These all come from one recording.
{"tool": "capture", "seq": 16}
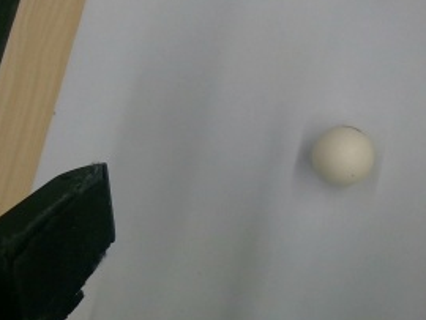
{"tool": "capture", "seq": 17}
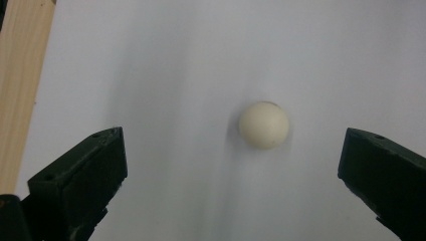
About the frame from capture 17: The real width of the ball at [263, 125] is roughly 3.8 cm.
